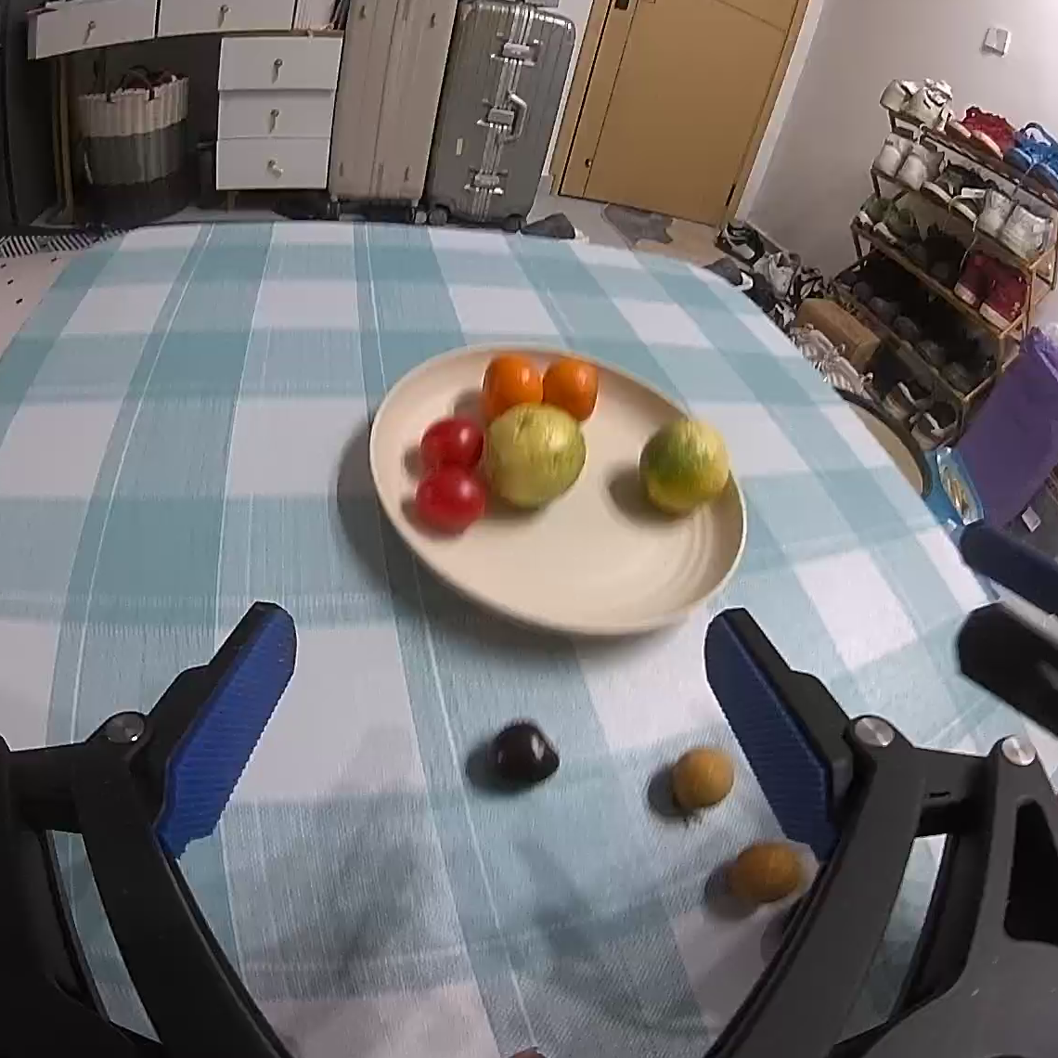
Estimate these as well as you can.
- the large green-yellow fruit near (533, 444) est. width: 2.1 in
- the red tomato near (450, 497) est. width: 1.4 in
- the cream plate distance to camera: 12.0 in
